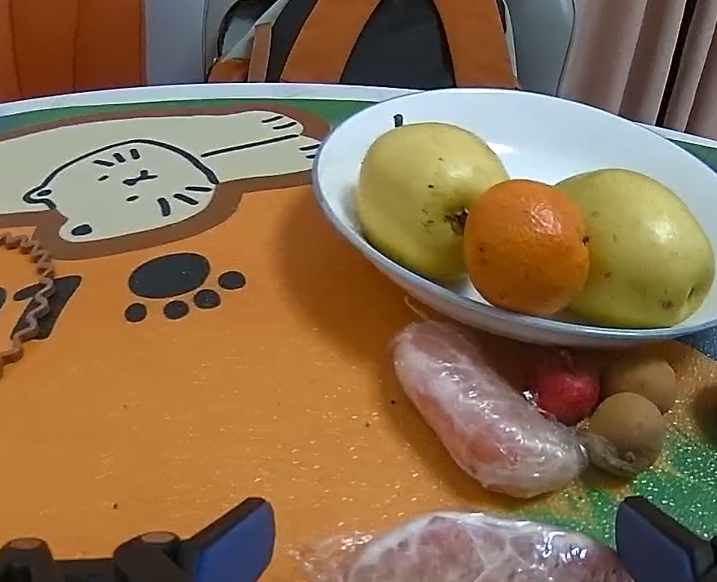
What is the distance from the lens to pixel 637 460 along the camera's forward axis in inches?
6.51

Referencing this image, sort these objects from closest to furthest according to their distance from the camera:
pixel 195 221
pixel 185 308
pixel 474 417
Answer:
1. pixel 474 417
2. pixel 185 308
3. pixel 195 221

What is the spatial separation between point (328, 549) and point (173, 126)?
1.025 feet

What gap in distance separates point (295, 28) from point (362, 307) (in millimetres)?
502

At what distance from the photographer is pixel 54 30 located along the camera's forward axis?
827mm

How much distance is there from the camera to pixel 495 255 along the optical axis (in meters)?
0.18

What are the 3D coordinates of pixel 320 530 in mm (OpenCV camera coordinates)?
(-12, 69, 166)

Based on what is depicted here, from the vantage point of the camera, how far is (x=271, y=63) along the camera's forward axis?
0.63 m

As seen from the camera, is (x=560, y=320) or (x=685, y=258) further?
(x=560, y=320)

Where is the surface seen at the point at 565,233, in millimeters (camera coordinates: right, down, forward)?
(61, -18, 173)

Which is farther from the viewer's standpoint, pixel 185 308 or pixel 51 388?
pixel 185 308

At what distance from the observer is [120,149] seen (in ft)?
1.17

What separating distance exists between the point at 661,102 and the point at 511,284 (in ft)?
4.92

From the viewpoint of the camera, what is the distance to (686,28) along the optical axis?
1281 mm

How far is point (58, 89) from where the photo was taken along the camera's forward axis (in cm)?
87.4

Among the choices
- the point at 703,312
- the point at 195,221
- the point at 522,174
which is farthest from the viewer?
the point at 522,174

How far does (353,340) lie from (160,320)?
7.9 cm

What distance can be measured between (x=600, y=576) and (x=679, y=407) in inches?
4.01

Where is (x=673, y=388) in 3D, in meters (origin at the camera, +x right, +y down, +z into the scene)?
(0.107, 0.032, 0.185)

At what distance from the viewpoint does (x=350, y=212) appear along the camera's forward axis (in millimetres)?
234

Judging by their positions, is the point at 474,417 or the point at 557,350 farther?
the point at 557,350

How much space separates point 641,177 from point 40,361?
238 mm

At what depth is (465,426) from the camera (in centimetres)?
17.1
